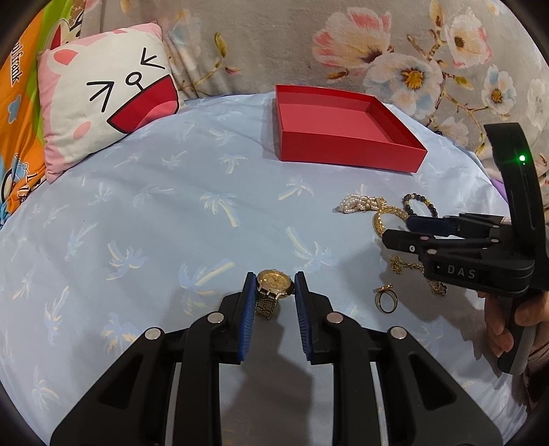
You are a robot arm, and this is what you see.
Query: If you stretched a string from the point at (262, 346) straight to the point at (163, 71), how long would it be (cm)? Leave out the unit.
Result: 53.4
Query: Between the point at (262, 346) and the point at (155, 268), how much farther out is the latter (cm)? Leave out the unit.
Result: 3.0
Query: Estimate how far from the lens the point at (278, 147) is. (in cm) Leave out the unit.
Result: 30.7
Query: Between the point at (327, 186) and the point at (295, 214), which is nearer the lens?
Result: point at (295, 214)
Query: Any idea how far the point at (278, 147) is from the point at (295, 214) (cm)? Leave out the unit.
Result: 14.6
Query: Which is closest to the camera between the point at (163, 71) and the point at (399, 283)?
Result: point at (399, 283)
